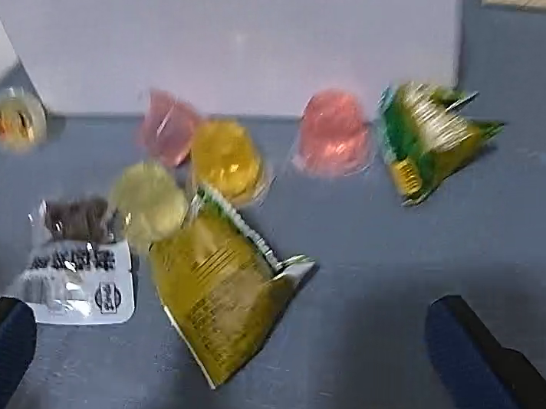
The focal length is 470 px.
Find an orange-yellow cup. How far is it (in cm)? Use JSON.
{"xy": [227, 158], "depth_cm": 23.6}
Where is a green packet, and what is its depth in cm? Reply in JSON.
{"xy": [426, 128], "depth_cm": 21.0}
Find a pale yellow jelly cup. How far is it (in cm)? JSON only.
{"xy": [150, 201], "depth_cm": 22.8}
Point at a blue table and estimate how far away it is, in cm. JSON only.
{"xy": [503, 250], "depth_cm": 18.6}
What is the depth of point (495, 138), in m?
0.235
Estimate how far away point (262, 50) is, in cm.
25.0
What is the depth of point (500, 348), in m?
0.077
